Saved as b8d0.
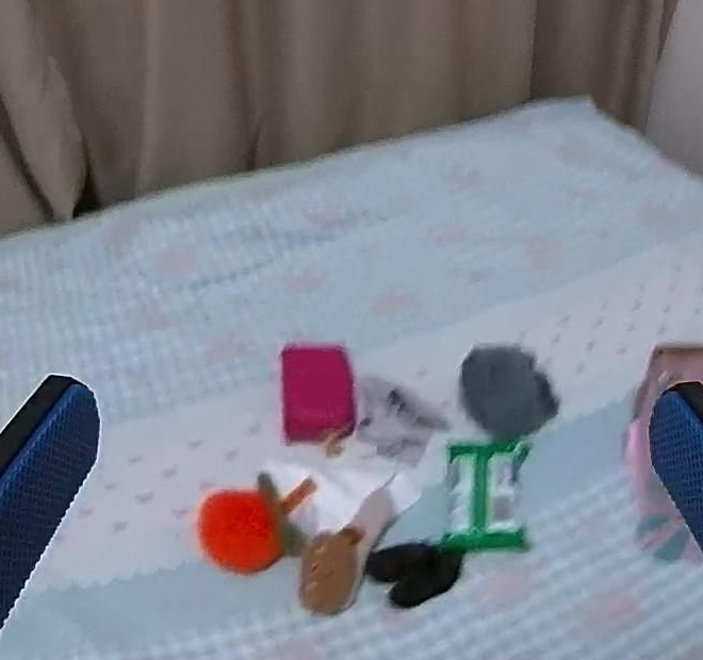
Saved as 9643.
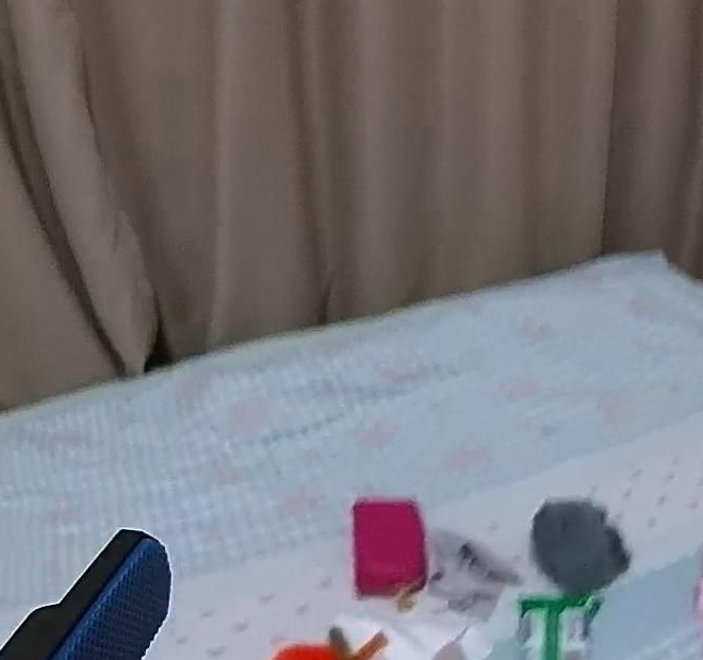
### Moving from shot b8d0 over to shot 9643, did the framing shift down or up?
up

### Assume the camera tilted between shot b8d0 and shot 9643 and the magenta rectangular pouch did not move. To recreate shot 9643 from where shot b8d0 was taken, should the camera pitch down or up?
up

